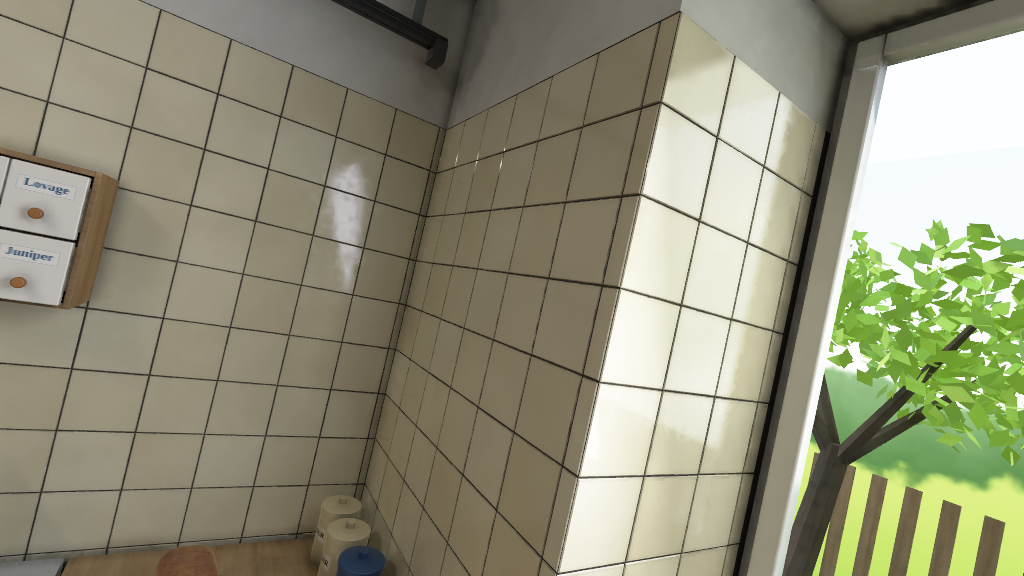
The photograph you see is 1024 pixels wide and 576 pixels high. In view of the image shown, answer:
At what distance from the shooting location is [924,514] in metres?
3.286

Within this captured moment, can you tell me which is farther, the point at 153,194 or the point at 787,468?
the point at 153,194

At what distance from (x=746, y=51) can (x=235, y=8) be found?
1258 millimetres

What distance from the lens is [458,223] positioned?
4.253ft

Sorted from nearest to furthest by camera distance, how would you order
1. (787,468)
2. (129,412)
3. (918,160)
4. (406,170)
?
(787,468)
(129,412)
(406,170)
(918,160)

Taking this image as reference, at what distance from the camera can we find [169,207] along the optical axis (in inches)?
46.19

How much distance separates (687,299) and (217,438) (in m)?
1.296

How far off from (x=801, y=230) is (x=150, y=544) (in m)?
1.804

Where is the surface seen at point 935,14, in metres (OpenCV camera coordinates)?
(0.821, -0.530, 0.882)

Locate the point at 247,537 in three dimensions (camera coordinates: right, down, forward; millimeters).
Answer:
(-781, 737, 1343)

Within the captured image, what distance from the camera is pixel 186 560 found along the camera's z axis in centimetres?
101.6

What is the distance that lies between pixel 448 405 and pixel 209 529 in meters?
0.821

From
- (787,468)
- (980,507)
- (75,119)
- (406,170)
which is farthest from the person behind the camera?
(980,507)

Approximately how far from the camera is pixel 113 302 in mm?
1134

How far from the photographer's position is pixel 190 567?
3.273ft

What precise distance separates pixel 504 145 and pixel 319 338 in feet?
2.642

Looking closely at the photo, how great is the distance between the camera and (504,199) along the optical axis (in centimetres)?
109.5

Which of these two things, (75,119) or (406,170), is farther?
(406,170)

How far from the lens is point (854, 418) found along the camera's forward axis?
147.55 inches

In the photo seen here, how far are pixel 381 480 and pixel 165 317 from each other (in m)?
0.748

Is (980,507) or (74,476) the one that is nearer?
(74,476)

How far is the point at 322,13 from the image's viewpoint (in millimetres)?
1312

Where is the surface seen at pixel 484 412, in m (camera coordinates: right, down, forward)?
(-0.059, 0.268, 0.980)
